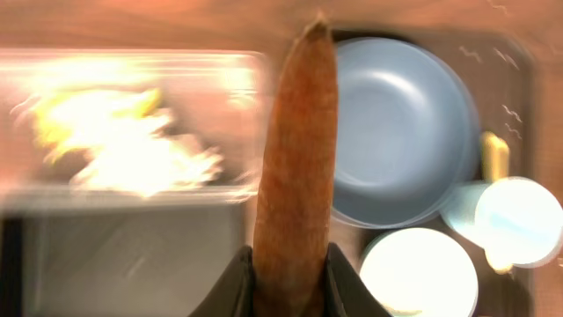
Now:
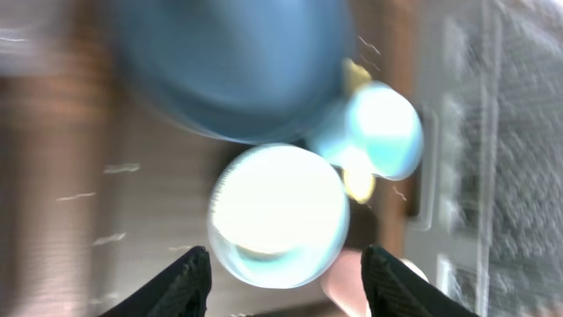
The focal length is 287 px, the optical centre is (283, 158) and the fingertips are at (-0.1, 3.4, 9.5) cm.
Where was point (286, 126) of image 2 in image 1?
[426, 210]
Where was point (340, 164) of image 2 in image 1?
[478, 243]
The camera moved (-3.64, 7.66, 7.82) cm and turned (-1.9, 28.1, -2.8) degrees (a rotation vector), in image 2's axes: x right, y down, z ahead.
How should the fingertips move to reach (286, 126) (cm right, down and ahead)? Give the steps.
Match in image 1: (426, 210)
Lens distortion: small
With the camera's turn undone = (426, 210) rotated by (1.9, -28.1, 2.8) degrees = (273, 198)
Shift in y = 198 - 126 = 72 px
Pixels from centre = 198 - 158 = 40 px
Depth = (focal length * move down - pixels from centre * move ahead) / shift = (287 * 7.66 - 40 * 7.82) / 72 = (2198.42 - 312.8) / 72 = 1885.62 / 72 = 26.2 cm
Right of the camera = (x - centre x) * depth / focal length = (286 - 283) * 26.2 / 287 = 0.3 cm
Down from the camera = (y - centre y) * depth / focal length = (126 - 158) * 26.2 / 287 = -2.9 cm
From the fingertips = (right, down, depth) - fingertips = (0.3, -2.9, 26.2) - (-0.1, 3.4, 9.5) = (0.4, -6.3, 16.7) cm
Between the fingers? no
